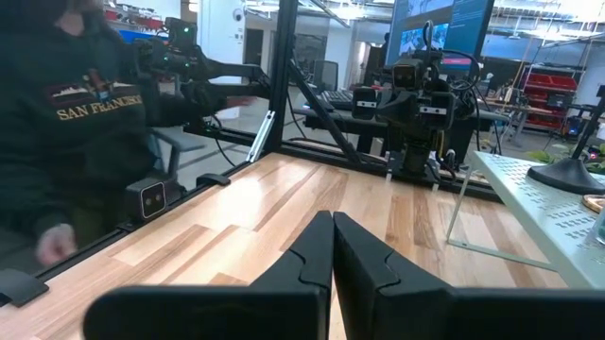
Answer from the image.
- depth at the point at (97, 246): 36.0 cm
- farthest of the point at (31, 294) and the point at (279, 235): the point at (279, 235)
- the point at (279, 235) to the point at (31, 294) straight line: 26.9 cm
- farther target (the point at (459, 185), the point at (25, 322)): the point at (459, 185)
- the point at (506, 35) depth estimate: 384.0 cm
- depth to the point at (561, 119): 380.1 cm
